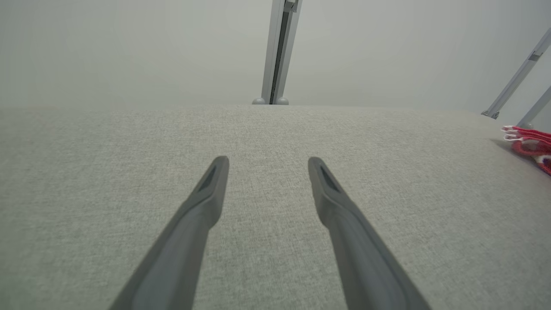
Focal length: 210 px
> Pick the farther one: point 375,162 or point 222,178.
point 375,162
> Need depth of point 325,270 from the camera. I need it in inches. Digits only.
5.1
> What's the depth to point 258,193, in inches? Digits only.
6.8
